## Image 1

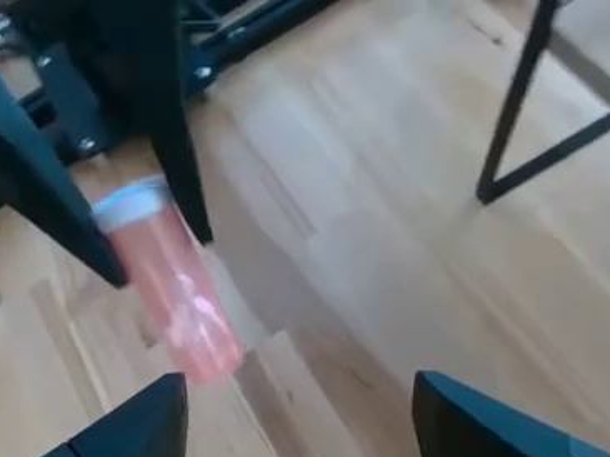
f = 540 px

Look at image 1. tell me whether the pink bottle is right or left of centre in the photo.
left

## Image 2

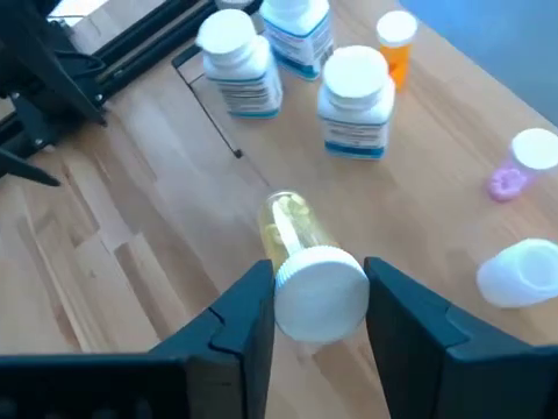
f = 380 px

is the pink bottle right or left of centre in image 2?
right

